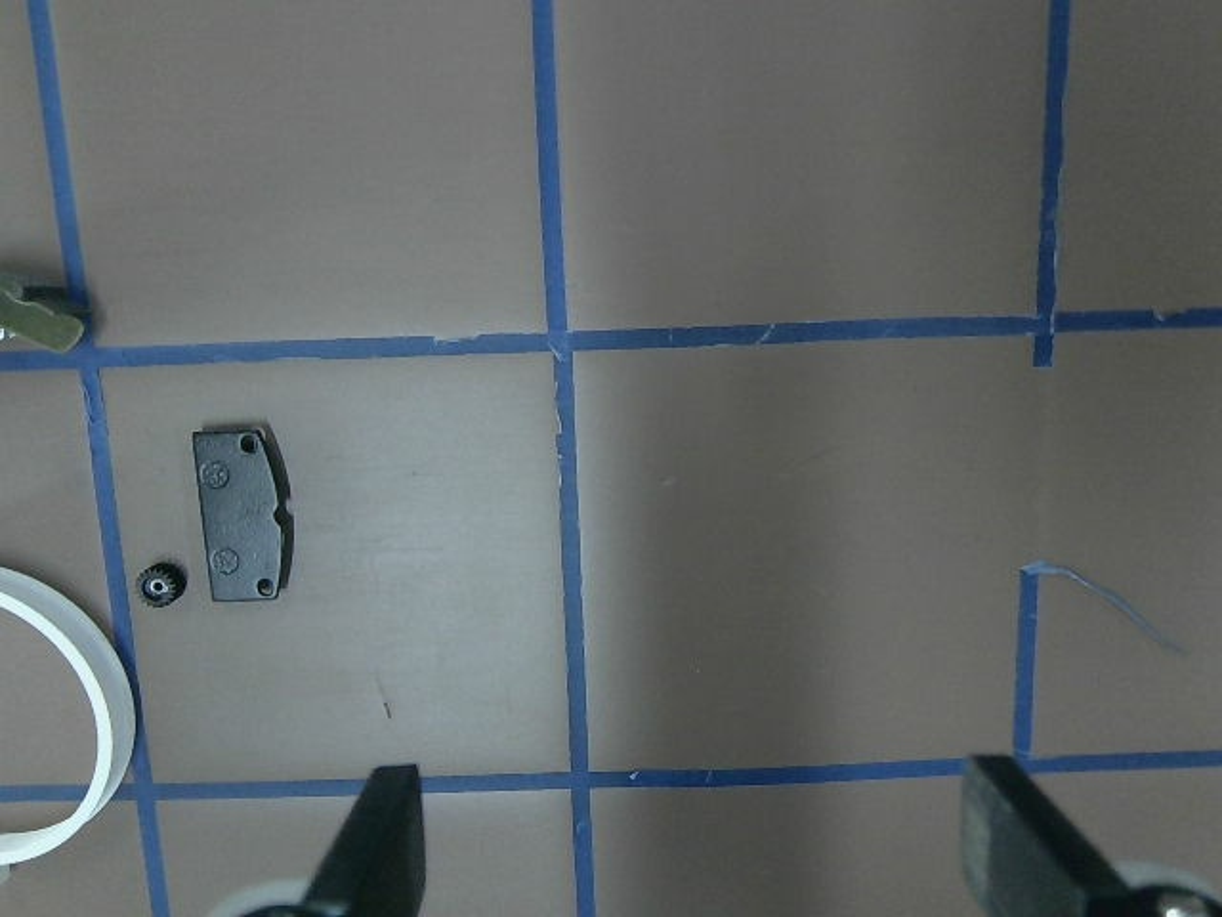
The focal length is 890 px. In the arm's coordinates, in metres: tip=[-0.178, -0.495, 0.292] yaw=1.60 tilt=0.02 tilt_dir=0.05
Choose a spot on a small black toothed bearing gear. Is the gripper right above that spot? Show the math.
Small black toothed bearing gear: pixel (159, 587)
Where the gripper would land: (644, 497)
Error right in the image ≈ -0.253 m
Error up in the image ≈ -0.042 m
Image right, in the arm's axes = (cos(yaw), sin(yaw)) = (cos(1.60), sin(1.60)) = (-0.029, 1.000)
Image up, in the arm's axes = (-sin(yaw), cos(yaw)) = (-1.000, -0.029)
Move = error right × image right + error up × image up = -0.253 × (-0.029, 1.000) + (-0.042) × (-1.000, -0.029) = (0.049, -0.252) m
New position = tip + move = (-0.178, -0.495) + (0.049, -0.252) = (-0.129, -0.747) m
Distance to move = √(0.049² + (-0.252)²) = 0.257 m
Lined up (within 0.02 m)? 0.257 ≥ 0.02, so no
